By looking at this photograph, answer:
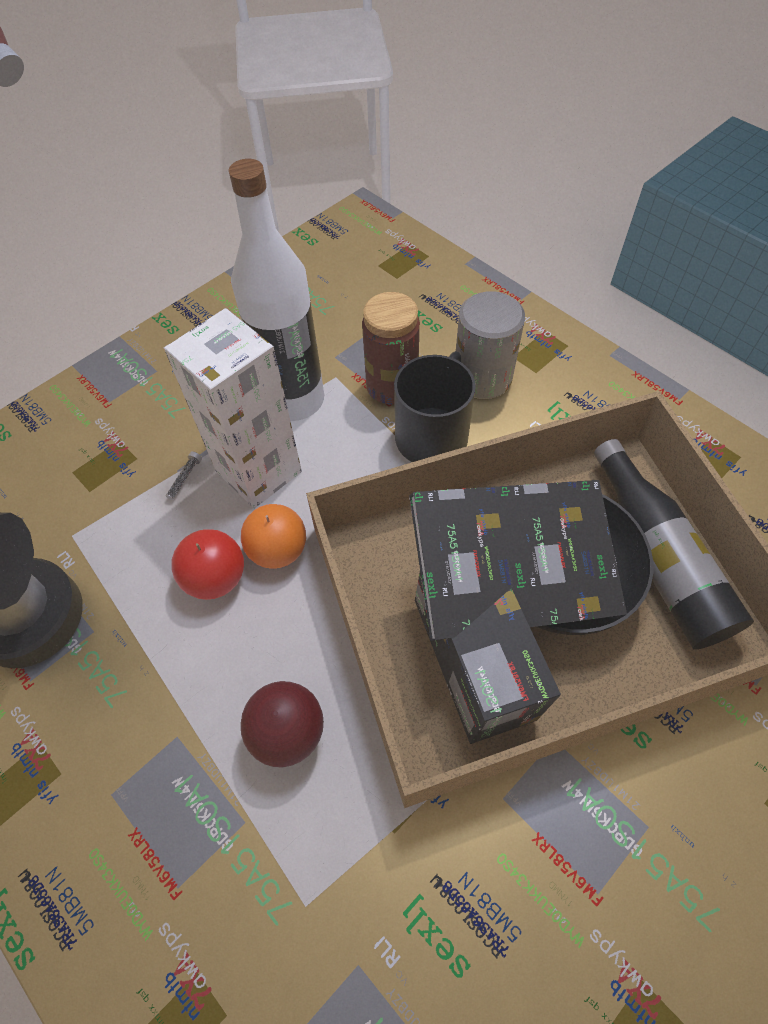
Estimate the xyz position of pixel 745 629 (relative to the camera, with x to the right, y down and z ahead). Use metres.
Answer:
(0.360, 0.117, 0.673)

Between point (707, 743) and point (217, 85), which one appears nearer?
point (707, 743)

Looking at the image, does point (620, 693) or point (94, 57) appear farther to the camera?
point (94, 57)

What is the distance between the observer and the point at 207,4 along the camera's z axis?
310.2 cm

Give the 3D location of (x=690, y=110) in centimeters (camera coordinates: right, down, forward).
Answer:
(116.9, -153.1, 257.7)

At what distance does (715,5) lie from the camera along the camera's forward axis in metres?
2.987

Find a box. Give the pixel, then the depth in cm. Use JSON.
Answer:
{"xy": [494, 670], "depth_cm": 56.0}

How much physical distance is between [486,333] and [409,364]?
0.298ft

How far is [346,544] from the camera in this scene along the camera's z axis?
0.732 meters

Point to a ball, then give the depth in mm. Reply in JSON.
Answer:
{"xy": [281, 724], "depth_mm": 569}

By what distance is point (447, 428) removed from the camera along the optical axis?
28.55 inches

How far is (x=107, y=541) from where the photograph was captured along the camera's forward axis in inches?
29.32

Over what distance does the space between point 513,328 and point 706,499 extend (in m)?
0.273

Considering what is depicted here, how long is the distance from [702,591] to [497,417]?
31.1 centimetres

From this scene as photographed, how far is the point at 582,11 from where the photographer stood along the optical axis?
298.7 centimetres

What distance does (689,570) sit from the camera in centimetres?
64.4

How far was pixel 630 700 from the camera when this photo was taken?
0.640 m

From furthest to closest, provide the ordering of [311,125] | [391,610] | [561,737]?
[311,125] > [391,610] > [561,737]

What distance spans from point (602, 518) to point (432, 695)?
234 millimetres
